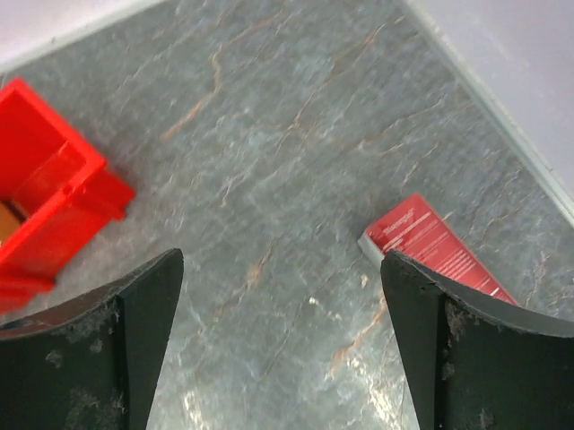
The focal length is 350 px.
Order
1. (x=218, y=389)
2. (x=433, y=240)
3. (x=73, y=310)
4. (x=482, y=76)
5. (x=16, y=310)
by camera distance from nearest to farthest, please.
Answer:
(x=73, y=310) < (x=433, y=240) < (x=218, y=389) < (x=16, y=310) < (x=482, y=76)

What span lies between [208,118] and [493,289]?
0.973 feet

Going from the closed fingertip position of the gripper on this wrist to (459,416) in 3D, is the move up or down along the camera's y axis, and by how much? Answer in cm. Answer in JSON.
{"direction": "down", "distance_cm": 3.2}

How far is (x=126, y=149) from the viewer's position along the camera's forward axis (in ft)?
1.17

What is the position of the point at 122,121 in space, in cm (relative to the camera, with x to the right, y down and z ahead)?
(-17.0, -9.9, 36.4)

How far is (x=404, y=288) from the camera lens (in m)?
0.12

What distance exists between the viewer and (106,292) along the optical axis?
9.9cm

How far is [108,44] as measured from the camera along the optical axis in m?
0.39

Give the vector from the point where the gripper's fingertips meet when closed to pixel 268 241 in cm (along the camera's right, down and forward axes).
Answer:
(-1.3, 0.5, 17.1)

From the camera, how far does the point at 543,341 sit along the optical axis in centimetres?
5.8

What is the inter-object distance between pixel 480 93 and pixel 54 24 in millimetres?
467

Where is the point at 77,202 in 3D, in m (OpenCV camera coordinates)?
(-0.160, -0.011, 0.269)

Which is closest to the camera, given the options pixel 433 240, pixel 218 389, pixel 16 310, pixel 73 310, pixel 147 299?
pixel 73 310

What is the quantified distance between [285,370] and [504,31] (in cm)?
34.9

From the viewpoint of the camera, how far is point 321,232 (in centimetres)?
31.9

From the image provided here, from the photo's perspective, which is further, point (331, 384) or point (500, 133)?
point (500, 133)

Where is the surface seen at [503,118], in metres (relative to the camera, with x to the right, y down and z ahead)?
(0.210, -0.094, 0.335)

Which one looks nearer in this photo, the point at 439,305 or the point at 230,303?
the point at 439,305

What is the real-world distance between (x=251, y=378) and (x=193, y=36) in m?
0.36

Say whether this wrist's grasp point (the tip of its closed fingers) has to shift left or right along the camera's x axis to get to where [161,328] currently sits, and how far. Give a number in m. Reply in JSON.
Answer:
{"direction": "left", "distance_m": 0.042}

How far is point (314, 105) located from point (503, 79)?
0.588ft

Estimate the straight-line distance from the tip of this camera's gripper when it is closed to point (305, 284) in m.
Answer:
0.17

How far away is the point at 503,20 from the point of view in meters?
0.30

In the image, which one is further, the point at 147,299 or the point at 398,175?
the point at 398,175

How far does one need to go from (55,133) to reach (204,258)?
0.19m

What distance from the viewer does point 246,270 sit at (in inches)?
12.37

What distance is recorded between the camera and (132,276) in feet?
0.37
